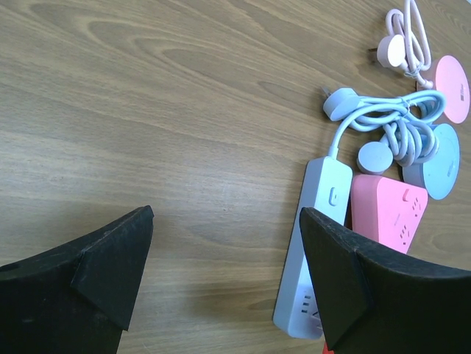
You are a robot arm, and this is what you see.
Which answer, right or left, is the mistaken side of the gripper where the pink power strip at (388, 206) sits in the camera view? Format: JSON
Answer: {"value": "left"}
If the white power strip at (327, 177) were nudged away from the picture's centre line, which way would it travel, right or left? Format: JSON
Answer: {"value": "right"}
Could a small leftward step, from the camera's view, help line the gripper up with the pink power strip at (388, 206)? Format: JSON
Answer: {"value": "no"}
